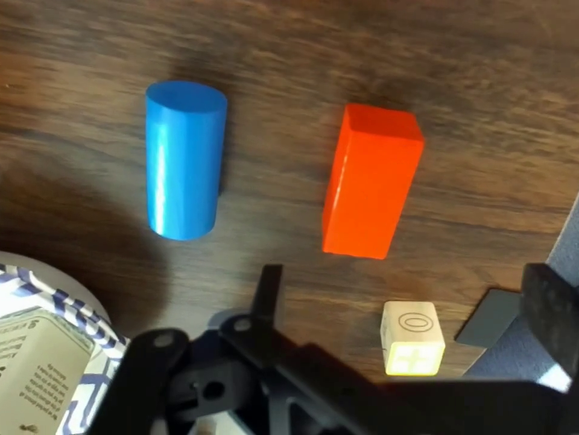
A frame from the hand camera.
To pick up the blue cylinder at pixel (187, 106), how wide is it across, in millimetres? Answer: 28 mm.
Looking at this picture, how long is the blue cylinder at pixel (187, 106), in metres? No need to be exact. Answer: 0.06 m.
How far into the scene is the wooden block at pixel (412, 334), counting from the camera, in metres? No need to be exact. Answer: 0.24 m.
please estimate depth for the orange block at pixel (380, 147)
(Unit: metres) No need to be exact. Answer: 0.16 m.
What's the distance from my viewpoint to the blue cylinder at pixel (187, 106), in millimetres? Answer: 161 mm.
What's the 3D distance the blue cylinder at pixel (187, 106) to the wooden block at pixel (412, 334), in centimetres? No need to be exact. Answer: 16 cm.
